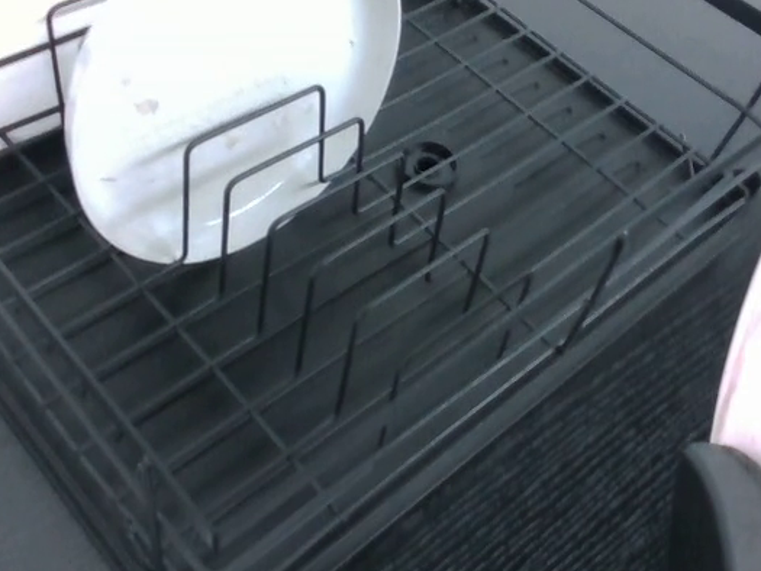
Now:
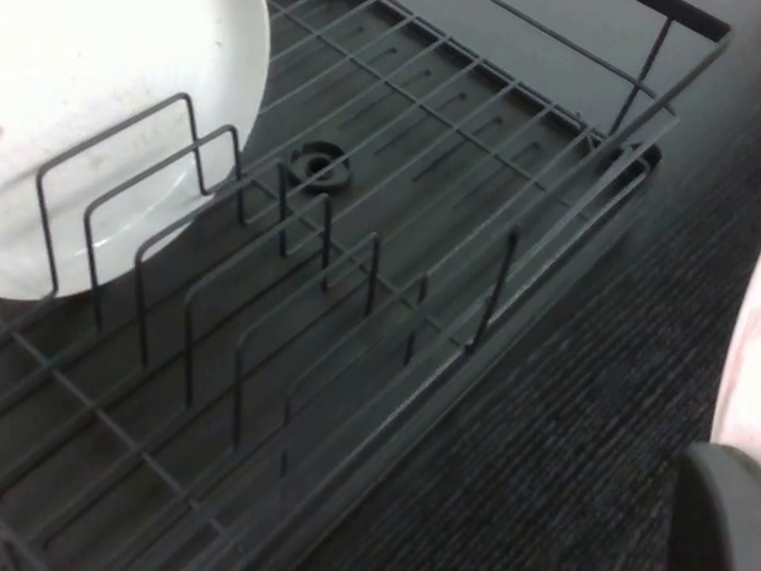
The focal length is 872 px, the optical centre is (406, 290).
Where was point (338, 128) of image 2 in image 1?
[448, 130]
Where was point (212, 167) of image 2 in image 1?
[333, 156]
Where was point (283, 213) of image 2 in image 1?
[397, 204]
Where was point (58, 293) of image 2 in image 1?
[186, 259]
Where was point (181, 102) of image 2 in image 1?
[316, 93]
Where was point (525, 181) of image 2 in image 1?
[624, 197]
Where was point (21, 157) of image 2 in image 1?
[170, 131]
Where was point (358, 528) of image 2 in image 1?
[440, 505]
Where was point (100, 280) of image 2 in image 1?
[229, 249]
